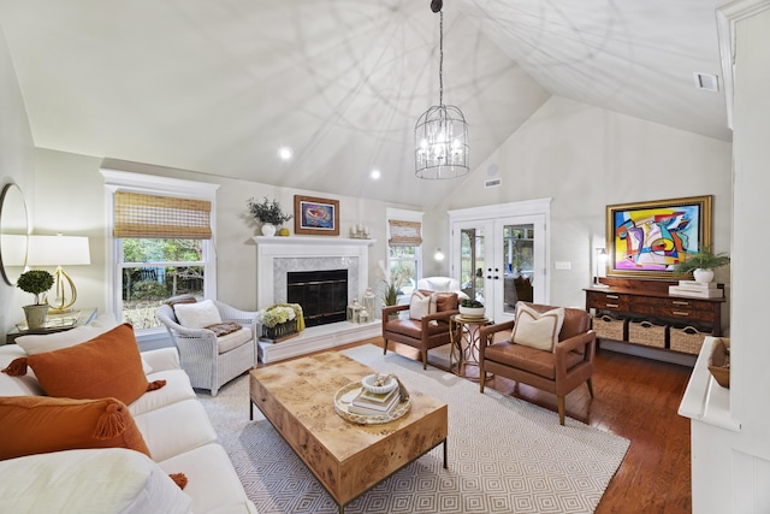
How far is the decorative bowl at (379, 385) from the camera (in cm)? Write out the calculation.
Endpoints: (361, 383), (398, 384)
True span ≈ 23.2 cm
Apparent span = √((398 - 361)² + (384 - 383)²) = 37 px
Focal length ≈ 320 px
Depth = focal length · true span / apparent span = 320 · 23.2 / 37 = 200.6 cm
